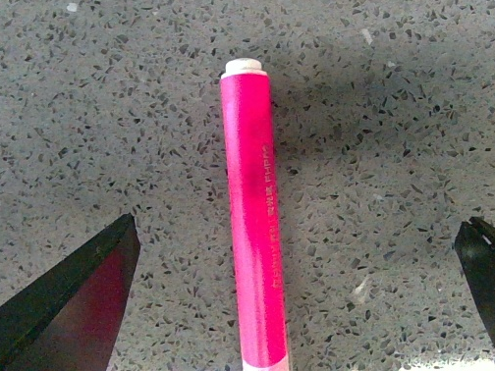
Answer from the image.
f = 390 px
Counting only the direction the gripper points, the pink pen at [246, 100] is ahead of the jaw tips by 3.7 cm.
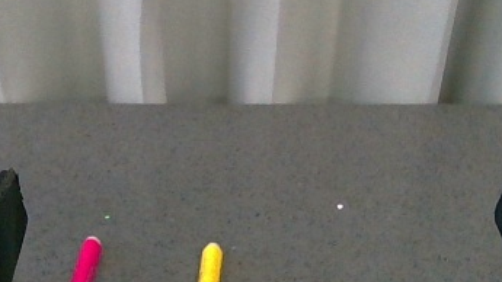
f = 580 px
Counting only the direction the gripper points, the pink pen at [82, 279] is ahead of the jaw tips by 20.8 cm.
